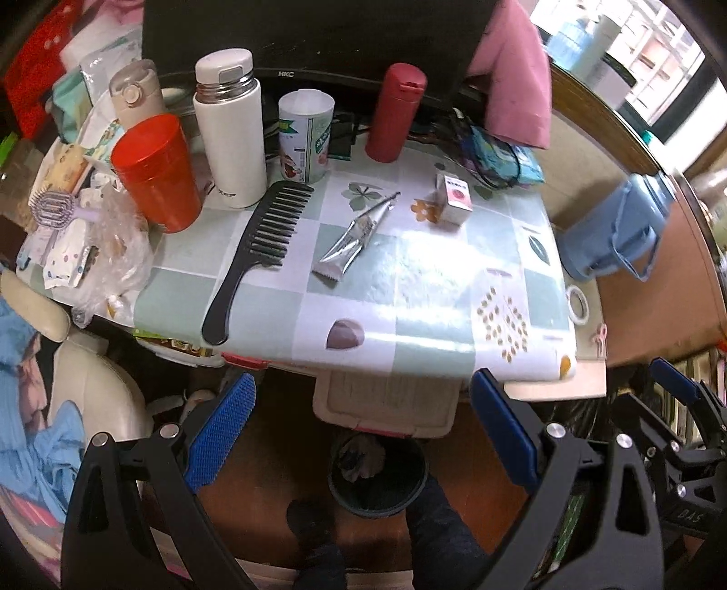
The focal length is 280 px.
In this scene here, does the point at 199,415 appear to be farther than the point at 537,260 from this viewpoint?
No

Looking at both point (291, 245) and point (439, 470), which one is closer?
point (291, 245)

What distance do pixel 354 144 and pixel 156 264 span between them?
13.63 inches

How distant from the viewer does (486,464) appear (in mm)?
941

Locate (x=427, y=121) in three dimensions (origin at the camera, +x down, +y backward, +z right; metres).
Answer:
(-0.320, -0.433, 0.121)

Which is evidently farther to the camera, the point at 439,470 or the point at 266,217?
the point at 439,470

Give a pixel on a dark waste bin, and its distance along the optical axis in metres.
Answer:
(378, 477), 0.804 metres

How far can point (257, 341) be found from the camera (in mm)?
273

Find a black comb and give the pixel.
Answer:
[255,254]

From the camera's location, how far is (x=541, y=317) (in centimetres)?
35.1

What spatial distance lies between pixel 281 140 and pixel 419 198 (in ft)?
0.689

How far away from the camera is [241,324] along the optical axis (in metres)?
0.275

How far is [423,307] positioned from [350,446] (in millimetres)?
728

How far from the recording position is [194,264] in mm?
292

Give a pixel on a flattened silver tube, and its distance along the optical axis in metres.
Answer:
[352,238], 0.330 metres

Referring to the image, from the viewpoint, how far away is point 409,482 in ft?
2.186

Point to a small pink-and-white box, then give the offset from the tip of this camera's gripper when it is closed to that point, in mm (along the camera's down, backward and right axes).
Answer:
(453, 199), offset (-166, -222, 125)

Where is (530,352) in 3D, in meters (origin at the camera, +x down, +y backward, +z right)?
(0.076, -0.317, 0.223)

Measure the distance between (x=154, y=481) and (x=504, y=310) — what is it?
0.387m

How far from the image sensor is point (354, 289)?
0.317 metres

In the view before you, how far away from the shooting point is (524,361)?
31.0 centimetres

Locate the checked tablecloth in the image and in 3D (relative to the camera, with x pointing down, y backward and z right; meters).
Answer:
(427,291), at (-0.005, -0.333, 0.080)
